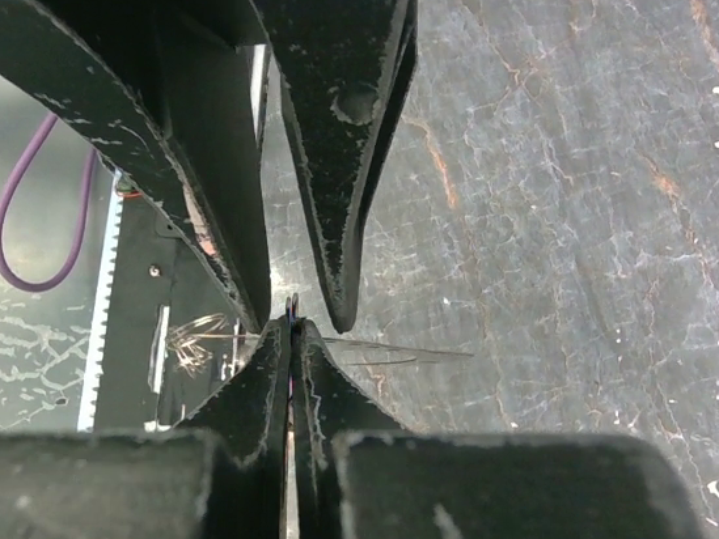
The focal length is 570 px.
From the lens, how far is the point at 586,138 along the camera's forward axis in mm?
490

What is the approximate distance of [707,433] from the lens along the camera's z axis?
437mm

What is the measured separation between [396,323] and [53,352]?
0.945ft

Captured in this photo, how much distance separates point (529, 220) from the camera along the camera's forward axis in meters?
0.475

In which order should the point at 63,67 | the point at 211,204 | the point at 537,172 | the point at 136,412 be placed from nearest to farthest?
1. the point at 63,67
2. the point at 211,204
3. the point at 136,412
4. the point at 537,172

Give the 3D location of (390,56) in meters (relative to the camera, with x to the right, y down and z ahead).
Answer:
(0.005, -0.032, 0.086)

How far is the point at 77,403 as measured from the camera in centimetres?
44.3

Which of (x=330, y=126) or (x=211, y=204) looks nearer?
(x=330, y=126)

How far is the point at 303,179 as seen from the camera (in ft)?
0.371

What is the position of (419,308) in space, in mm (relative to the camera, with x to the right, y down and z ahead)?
(47, 31, 460)

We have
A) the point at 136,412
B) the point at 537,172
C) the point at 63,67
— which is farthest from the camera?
the point at 537,172

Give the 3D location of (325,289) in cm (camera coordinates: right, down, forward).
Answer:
(-0.9, 0.5, 14.6)

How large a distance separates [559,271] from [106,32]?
430mm

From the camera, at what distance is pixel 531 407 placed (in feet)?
1.452

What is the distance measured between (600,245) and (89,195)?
0.433 metres

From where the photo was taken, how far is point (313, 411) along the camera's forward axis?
8.8 cm

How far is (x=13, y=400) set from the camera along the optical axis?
444 mm

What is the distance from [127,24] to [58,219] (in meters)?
0.450

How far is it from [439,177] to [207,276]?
0.212 meters

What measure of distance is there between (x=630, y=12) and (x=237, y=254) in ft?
1.673

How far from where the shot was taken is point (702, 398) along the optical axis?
17.44 inches

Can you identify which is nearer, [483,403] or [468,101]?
[483,403]

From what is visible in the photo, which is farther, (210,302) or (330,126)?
(210,302)
